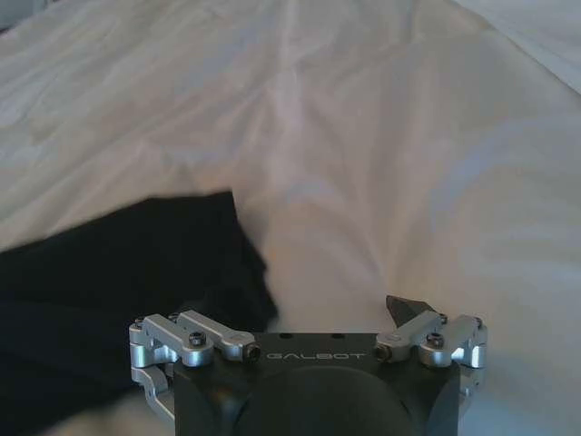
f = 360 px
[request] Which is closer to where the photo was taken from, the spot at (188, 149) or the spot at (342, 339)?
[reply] The spot at (342, 339).
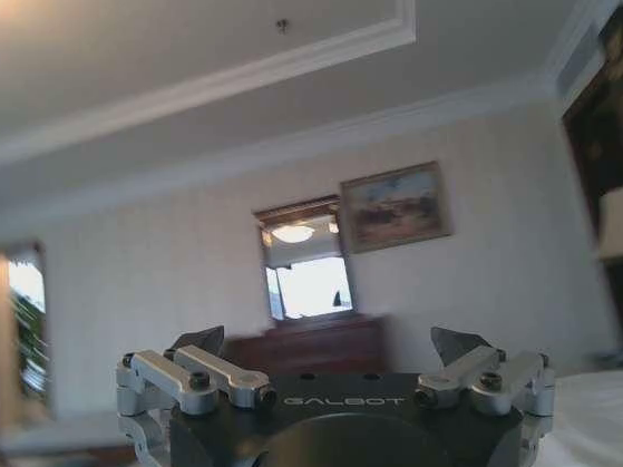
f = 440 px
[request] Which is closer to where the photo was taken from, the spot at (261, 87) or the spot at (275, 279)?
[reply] The spot at (261, 87).
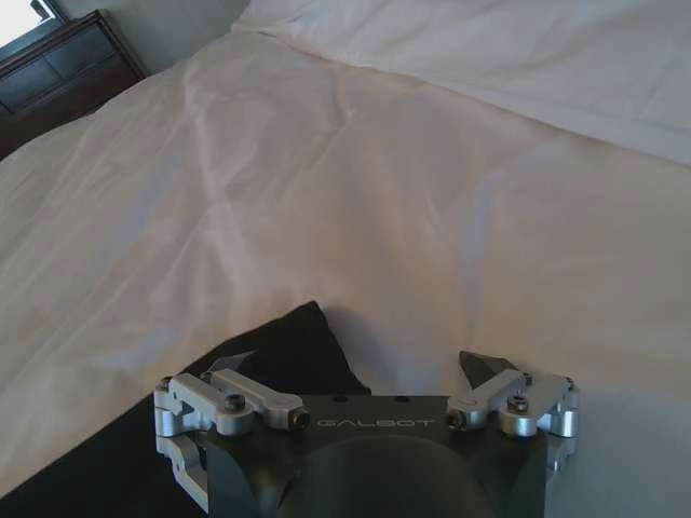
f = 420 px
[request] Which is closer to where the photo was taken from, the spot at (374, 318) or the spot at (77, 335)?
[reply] The spot at (374, 318).
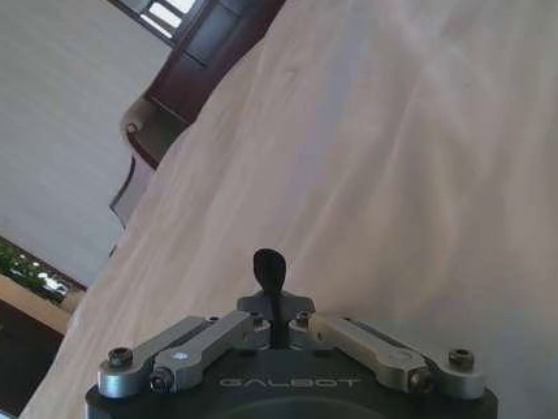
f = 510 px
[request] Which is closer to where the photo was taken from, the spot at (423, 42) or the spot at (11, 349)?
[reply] The spot at (423, 42).
